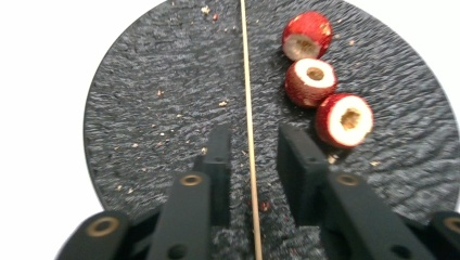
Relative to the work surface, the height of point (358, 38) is two centimetres.
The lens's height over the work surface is thirteen centimetres.
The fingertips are three centimetres off the work surface.
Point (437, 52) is zero centimetres above the work surface.
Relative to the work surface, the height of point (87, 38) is zero centimetres.
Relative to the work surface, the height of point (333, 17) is two centimetres.
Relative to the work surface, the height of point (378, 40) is two centimetres.
